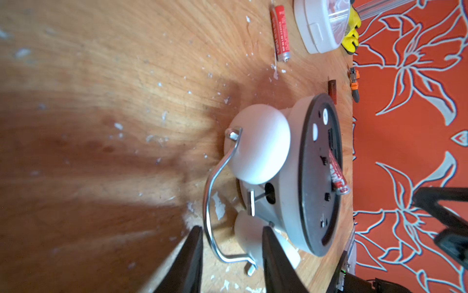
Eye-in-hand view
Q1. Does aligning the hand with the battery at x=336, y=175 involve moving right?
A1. Yes

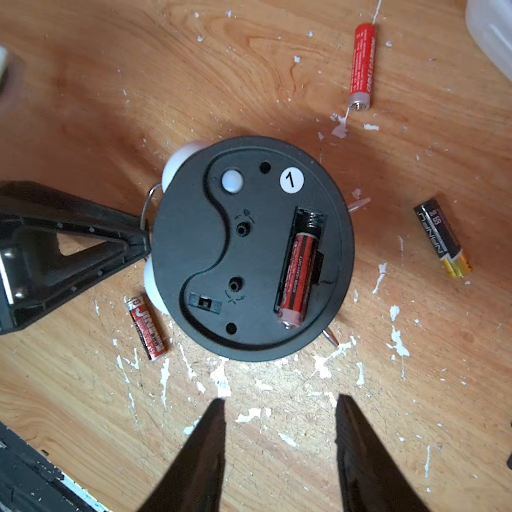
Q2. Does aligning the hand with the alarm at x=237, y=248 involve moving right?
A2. No

